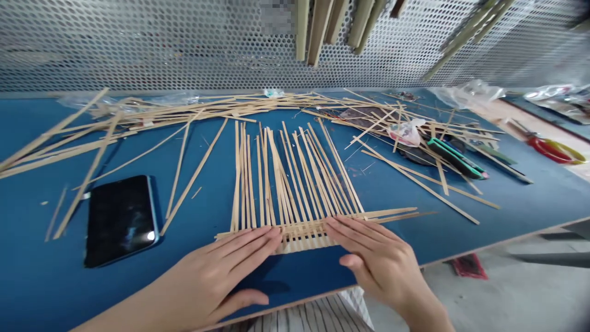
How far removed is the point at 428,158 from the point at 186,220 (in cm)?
49.8

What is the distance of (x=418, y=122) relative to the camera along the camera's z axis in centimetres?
37.3

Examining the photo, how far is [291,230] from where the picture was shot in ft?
0.706

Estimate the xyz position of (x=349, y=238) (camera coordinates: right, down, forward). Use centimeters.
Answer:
(6.9, 12.9, 19.2)

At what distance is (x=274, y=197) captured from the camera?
0.248m

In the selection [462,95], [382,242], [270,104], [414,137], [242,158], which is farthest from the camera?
[462,95]

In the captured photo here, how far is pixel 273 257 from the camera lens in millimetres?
198

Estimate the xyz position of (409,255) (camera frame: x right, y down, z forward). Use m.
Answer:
(0.127, 0.135, 0.164)

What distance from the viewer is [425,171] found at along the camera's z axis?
0.312 meters

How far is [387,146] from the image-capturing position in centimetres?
35.0

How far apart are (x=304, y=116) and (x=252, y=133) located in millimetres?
157

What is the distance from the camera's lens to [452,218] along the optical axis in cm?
25.1

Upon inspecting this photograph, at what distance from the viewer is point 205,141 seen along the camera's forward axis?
314 millimetres

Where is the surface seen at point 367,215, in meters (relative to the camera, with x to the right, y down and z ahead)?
(0.116, 0.108, 0.239)

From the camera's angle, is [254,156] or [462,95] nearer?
[254,156]

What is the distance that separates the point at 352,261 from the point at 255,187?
18.7 centimetres

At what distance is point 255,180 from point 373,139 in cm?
30.5

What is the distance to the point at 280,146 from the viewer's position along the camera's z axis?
318 millimetres

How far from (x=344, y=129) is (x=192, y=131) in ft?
1.186

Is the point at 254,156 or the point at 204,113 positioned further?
the point at 204,113

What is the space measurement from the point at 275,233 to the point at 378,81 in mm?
699

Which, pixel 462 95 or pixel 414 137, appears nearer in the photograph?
pixel 414 137

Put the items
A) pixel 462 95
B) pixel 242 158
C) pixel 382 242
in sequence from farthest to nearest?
pixel 462 95 > pixel 242 158 > pixel 382 242
